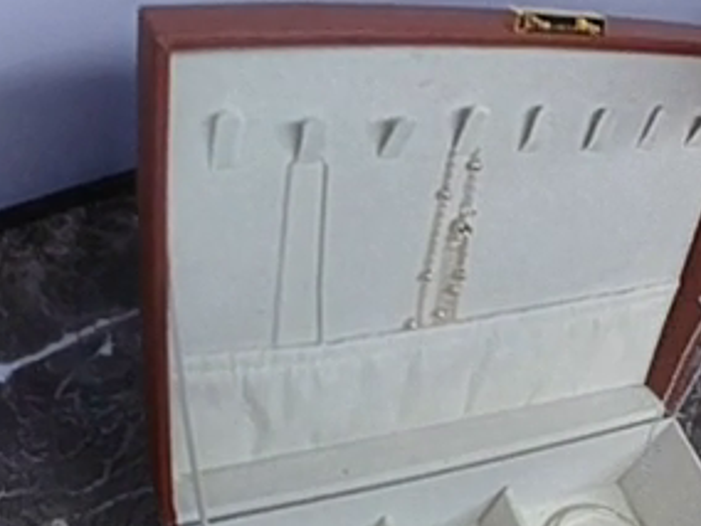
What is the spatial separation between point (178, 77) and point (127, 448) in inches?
7.96

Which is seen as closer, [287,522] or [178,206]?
[178,206]

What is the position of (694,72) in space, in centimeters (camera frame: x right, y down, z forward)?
(12.5, -7.0, 28.7)

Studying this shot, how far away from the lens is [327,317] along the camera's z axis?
0.284 meters

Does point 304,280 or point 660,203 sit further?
point 660,203

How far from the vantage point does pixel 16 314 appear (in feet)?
1.302

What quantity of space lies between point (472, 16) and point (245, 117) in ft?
0.240

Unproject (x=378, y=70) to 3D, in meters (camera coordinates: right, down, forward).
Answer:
(0.008, -0.055, 0.240)

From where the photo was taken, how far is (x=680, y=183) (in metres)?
0.316

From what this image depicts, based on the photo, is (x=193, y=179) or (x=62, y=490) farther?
(x=62, y=490)

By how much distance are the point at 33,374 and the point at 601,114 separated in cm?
27.4

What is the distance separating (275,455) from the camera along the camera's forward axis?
1.003 ft

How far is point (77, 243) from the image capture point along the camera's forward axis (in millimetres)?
438

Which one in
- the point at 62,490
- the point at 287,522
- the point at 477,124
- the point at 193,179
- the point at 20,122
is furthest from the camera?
the point at 20,122

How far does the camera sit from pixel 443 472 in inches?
12.60

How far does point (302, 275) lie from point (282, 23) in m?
0.087

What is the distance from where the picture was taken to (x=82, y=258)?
43.0 centimetres

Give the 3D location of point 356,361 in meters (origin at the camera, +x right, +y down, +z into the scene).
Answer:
(0.002, 0.035, 0.296)

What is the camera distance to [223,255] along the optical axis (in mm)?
255

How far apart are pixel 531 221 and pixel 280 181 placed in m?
0.097

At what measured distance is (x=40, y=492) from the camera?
0.337 meters

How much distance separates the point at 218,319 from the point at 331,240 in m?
0.044

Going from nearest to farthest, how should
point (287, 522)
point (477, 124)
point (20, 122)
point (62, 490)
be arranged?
1. point (477, 124)
2. point (287, 522)
3. point (62, 490)
4. point (20, 122)
